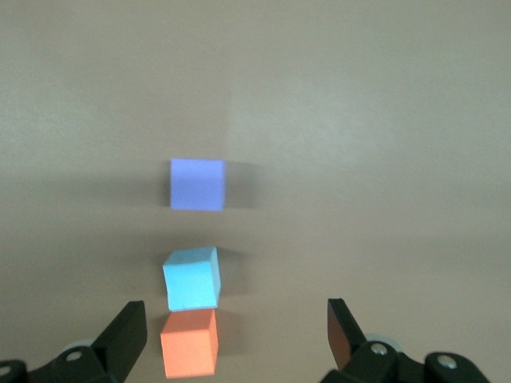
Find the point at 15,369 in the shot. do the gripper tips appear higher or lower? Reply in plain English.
In the shot, the gripper tips appear higher than the point at 15,369.
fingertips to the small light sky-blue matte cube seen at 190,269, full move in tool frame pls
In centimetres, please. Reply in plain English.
It's 6.8cm to the left, 5.7cm down and 20.4cm forward.
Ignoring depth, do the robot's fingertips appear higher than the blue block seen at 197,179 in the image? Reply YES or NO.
NO.
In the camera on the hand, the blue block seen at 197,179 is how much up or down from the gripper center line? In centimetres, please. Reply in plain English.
5.2cm up.
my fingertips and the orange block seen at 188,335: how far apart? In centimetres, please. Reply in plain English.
26.5cm away.
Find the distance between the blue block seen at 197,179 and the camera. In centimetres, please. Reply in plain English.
35.9cm or so.
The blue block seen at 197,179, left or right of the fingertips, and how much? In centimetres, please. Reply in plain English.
My estimate is 5.7cm to the left.
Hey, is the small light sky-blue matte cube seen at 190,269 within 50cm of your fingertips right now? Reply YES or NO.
YES
